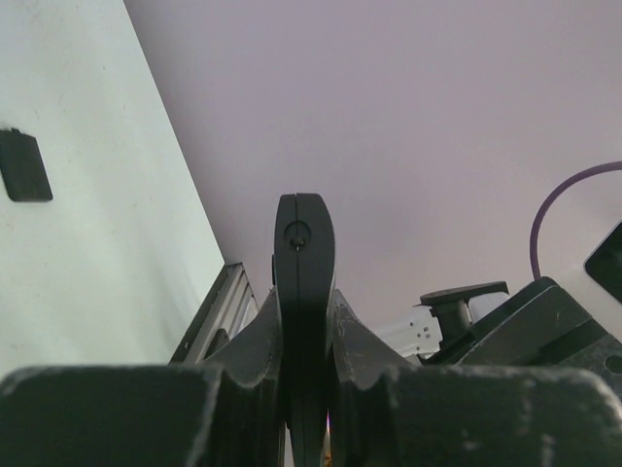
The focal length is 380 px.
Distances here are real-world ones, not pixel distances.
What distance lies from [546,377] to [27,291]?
34.3 cm

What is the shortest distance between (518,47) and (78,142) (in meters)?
0.67

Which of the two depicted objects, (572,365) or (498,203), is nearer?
(572,365)

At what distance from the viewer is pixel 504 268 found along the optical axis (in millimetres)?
785

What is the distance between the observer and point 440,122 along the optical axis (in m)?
0.68

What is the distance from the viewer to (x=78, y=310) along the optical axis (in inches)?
12.83

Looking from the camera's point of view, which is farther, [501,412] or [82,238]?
[82,238]

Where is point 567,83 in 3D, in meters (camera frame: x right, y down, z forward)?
(0.434, -0.264, 0.646)

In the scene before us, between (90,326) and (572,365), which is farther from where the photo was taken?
(90,326)

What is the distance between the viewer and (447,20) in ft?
2.02

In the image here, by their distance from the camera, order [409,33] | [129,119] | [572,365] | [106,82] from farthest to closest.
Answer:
[409,33] > [129,119] > [106,82] > [572,365]

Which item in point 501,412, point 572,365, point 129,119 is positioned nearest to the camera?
point 501,412

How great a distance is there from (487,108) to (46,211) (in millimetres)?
667

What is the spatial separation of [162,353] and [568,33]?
77.6cm

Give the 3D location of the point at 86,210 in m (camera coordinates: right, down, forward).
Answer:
(-0.223, -0.025, 0.367)

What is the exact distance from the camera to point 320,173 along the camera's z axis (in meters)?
0.72

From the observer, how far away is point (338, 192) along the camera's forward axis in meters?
0.73

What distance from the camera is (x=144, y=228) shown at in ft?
1.53

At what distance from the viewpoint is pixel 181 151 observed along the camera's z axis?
2.304 ft

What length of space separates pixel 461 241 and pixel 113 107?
64.3cm

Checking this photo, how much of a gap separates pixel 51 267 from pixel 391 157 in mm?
558

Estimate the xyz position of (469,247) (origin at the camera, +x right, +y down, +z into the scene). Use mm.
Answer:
(315, 22, 768)

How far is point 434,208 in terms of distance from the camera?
2.420 feet
